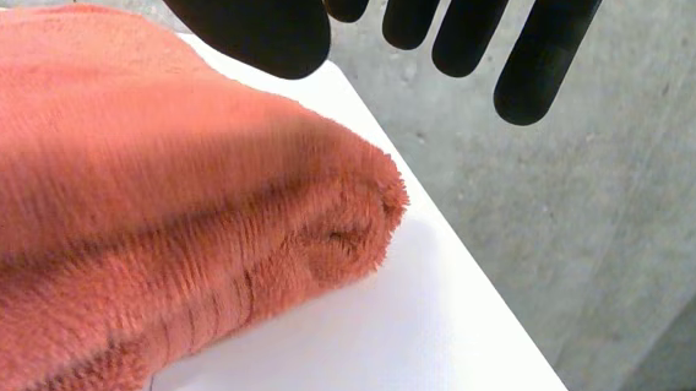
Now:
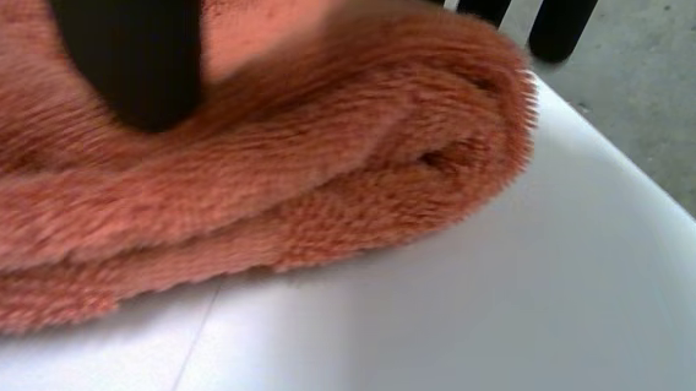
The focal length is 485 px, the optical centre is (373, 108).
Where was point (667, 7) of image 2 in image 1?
[490, 58]
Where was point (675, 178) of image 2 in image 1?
[488, 197]
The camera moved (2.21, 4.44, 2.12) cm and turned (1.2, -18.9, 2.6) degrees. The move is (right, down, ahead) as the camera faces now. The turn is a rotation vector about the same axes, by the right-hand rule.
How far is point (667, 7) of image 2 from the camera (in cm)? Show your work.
Match in image 1: (490, 58)
Lens distortion: small
Without the rotation = (490, 58) rotated by (-1.2, 18.9, -2.6) degrees = (678, 52)
Shift in y = 52 - 7 = 45 px
Pixels from centre = 52 - 108 = -56 px
Depth = (focal length * move down - pixels from centre * move ahead) / shift = (485 * 4.44 - (-56) * 2.12) / 45 = (2153.4 - (-118.72)) / 45 = 2272.12 / 45 = 50.5 cm
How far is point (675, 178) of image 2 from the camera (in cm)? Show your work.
Match in image 1: (488, 197)
Lens distortion: small
Without the rotation = (488, 197) rotated by (-1.2, 18.9, -2.6) degrees = (685, 212)
Shift in y = 212 - 178 = 34 px
Pixels from centre = 212 - 108 = 104 px
Depth = (focal length * move down - pixels from centre * move ahead) / shift = (485 * 4.44 - 104 * 2.12) / 34 = (2153.4 - 220.48) / 34 = 1932.92 / 34 = 56.9 cm
